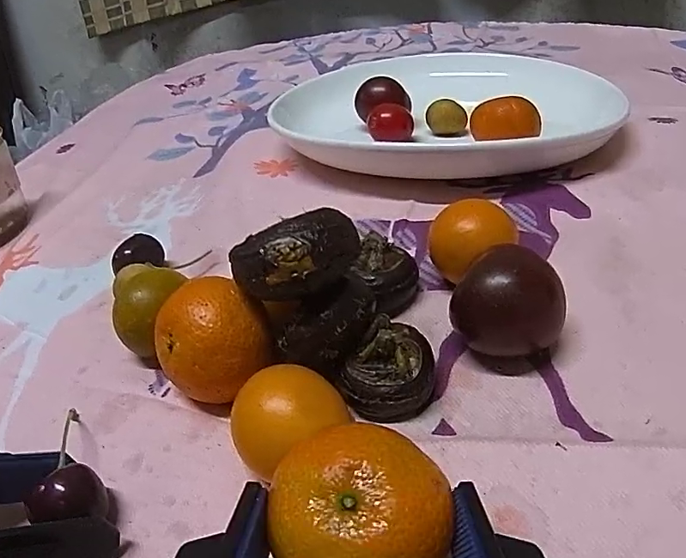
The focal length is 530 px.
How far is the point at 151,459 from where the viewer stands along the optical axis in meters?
0.169

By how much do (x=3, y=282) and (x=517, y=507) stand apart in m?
0.343

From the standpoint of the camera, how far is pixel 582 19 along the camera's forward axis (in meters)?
1.016

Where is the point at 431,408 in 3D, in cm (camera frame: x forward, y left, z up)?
(17.3, -3.0, -4.3)

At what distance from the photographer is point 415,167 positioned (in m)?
0.279

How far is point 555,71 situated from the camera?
403 millimetres

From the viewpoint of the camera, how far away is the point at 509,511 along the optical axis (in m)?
0.131

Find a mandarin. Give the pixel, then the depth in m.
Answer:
(361,526), 0.096 m

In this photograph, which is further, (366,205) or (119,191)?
(119,191)

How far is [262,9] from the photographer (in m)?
1.207

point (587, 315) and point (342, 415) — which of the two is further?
point (587, 315)

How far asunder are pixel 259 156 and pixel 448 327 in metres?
0.235

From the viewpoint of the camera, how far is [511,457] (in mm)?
145

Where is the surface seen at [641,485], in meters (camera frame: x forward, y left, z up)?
(0.127, -0.087, -0.057)

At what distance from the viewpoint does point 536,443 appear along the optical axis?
0.483ft

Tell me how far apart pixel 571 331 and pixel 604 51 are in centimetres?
53.4

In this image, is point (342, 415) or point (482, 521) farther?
point (342, 415)

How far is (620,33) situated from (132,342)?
2.398ft
